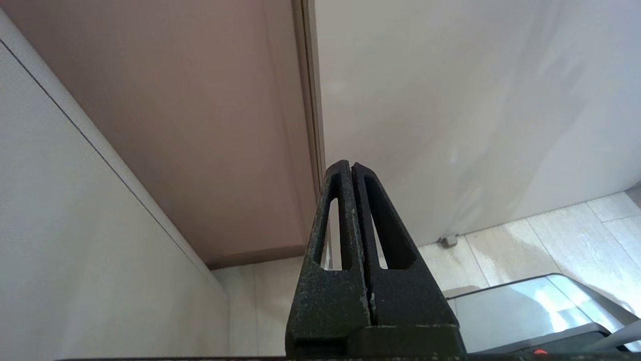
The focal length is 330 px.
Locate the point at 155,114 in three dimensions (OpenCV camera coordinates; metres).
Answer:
(-0.245, -0.105, 0.486)

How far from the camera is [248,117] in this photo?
51.7cm

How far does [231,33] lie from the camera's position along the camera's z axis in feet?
1.347

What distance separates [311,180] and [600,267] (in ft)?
2.532

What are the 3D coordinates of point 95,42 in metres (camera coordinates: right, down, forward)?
(-0.273, -0.173, 0.394)

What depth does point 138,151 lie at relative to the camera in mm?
537

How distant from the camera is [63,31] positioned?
0.378 m

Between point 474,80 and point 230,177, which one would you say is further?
point 230,177

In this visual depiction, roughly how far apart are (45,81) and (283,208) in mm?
462

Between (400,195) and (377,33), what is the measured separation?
1.086 feet

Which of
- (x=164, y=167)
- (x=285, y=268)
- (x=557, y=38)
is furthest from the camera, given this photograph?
(x=285, y=268)

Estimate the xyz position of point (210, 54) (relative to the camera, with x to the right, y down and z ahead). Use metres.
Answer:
(-0.144, -0.171, 0.428)

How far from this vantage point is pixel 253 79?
1.531 feet

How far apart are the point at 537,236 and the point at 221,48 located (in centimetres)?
88.1

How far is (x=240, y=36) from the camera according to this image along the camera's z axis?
0.416m

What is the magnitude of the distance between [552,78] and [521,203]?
40.0cm

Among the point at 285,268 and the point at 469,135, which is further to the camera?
the point at 285,268

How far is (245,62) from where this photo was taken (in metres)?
0.445

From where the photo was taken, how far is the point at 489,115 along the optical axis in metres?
0.502

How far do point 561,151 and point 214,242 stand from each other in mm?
773

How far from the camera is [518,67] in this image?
1.445ft

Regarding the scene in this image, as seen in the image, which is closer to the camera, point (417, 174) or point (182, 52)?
point (182, 52)

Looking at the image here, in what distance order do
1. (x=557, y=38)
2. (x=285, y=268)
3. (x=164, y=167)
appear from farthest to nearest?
(x=285, y=268)
(x=164, y=167)
(x=557, y=38)
